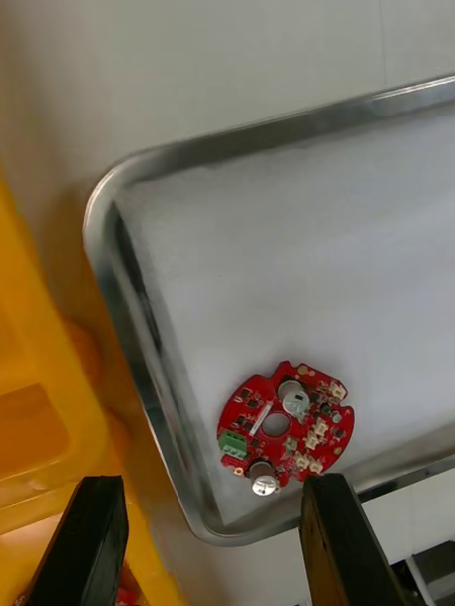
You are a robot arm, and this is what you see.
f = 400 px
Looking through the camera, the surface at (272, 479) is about 257 mm away.
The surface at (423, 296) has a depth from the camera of 264 mm.
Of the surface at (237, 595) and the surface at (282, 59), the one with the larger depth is the surface at (237, 595).
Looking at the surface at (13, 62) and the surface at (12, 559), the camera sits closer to the surface at (13, 62).
